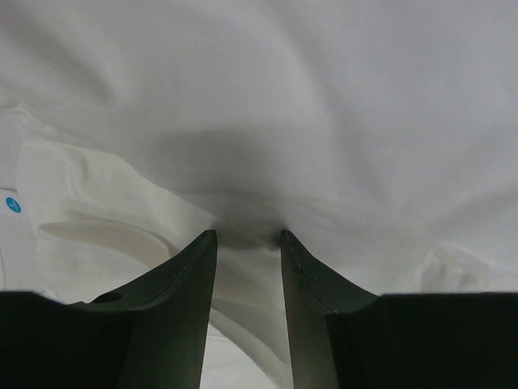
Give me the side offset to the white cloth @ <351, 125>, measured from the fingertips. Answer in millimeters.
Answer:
Right 43 mm.
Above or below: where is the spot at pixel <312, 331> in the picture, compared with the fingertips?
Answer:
Below.
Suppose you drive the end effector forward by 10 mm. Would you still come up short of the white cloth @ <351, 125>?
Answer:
Yes.
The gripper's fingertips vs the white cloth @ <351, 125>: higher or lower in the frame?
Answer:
Lower.
